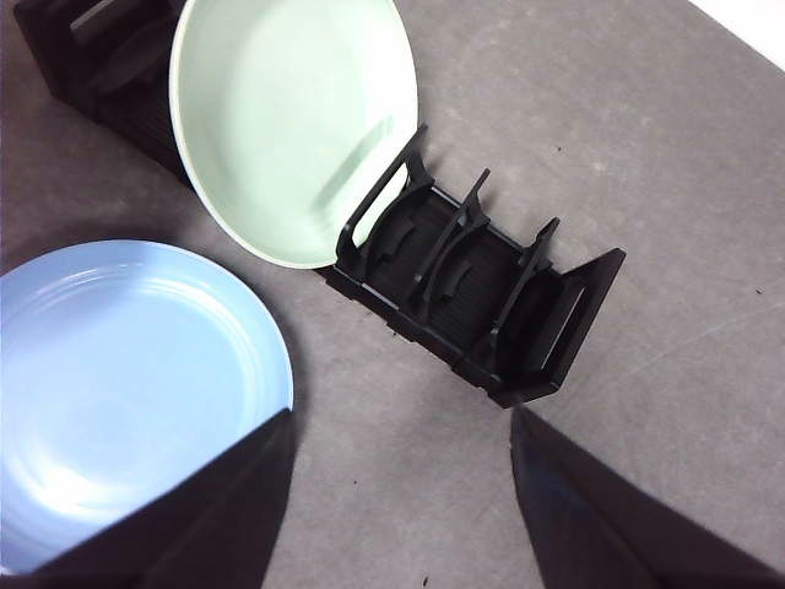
My fingers vs the green plate at (292, 92): how far apart, left to right? Report lengths in metres. A rough figure will do.

0.07 m to the left

Does the robot need to move its hand up or down, as its camera sees things, to point at the green plate at (292, 92)?

Up

Test item: indicate whether the blue plate at (145, 358) is located left or right of the gripper.

Left

how much further does the gripper need to advance to be level with the blue plate at (145, 358)
Report lengths in metres. A rough figure will do.

0.21 m

